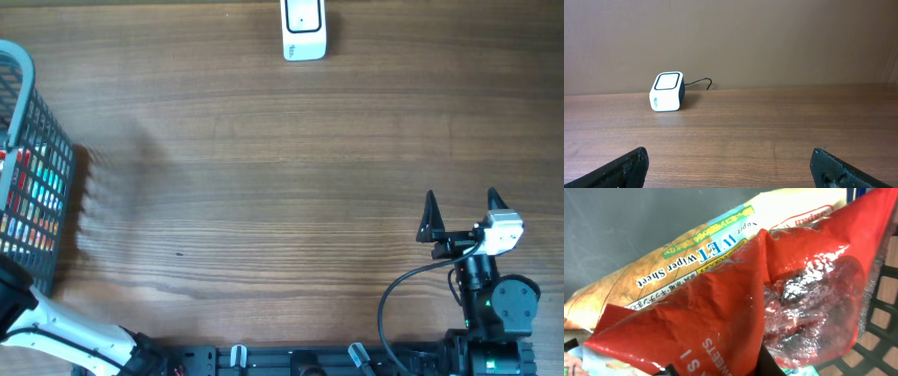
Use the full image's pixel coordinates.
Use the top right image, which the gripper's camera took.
Would a move to the left bring the gripper in line with the scanner seen at (666, 91)?
A: No
B: Yes
B
How much approach distance remains between the fingertips and the scanner seen at (666, 91)?
A: 0.383 m
B: 0.202 m
A
